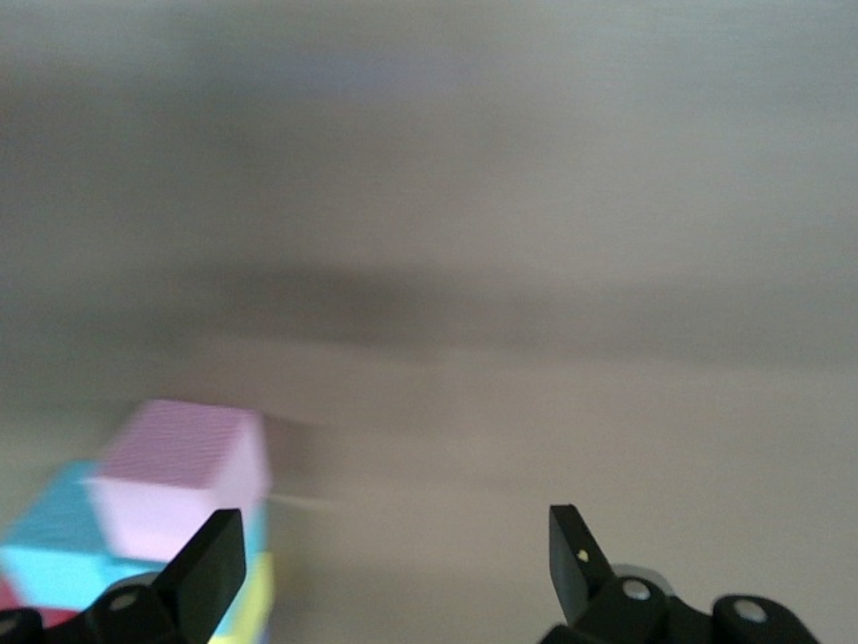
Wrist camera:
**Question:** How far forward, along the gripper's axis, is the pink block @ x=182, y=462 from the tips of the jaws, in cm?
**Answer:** 9.8 cm in the pointing direction.

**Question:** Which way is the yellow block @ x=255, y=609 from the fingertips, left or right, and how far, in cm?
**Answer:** For the yellow block @ x=255, y=609: 11.5 cm left.

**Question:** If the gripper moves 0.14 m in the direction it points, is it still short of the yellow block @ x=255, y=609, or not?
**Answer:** Yes

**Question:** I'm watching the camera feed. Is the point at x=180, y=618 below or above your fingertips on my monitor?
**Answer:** In the photo, the point at x=180, y=618 is below the fingertips.

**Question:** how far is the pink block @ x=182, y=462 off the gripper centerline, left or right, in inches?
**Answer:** It comes to 4.5 in left.

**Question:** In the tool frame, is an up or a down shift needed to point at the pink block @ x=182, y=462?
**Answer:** Move down.

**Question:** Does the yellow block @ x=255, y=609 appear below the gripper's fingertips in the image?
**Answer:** Yes.

